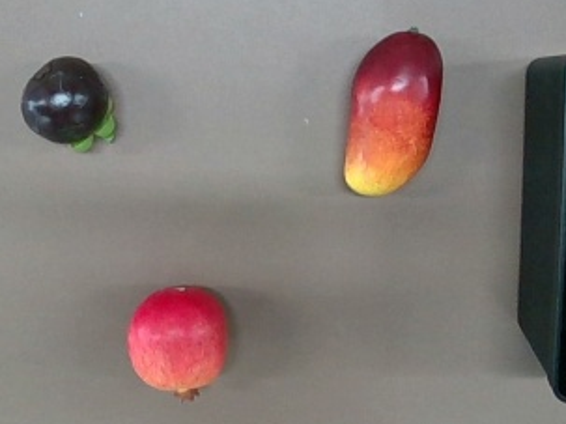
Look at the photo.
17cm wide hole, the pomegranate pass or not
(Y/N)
Y

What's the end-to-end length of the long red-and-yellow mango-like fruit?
About 11.5cm.

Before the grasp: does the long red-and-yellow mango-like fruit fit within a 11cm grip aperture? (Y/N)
Y

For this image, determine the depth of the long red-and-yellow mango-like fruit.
About 49.5cm from the camera.

